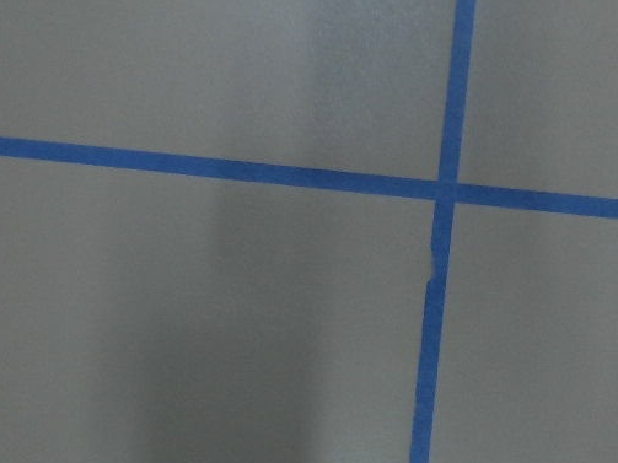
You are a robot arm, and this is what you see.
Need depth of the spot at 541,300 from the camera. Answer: 28.5 cm
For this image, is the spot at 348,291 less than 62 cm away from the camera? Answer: yes
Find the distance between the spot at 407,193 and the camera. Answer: 29.1 cm
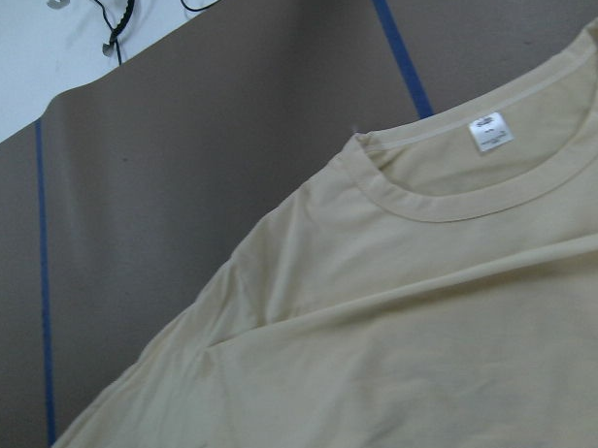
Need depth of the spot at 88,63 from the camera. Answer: 67.1 cm
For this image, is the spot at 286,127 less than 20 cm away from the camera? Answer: no
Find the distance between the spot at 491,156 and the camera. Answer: 29.5 cm
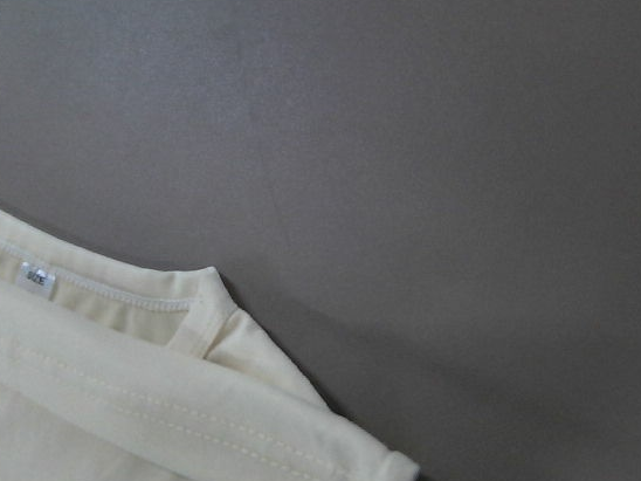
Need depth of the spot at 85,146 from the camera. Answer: 24.4 cm
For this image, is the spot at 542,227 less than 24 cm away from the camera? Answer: yes
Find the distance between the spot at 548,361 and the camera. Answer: 18.0 cm
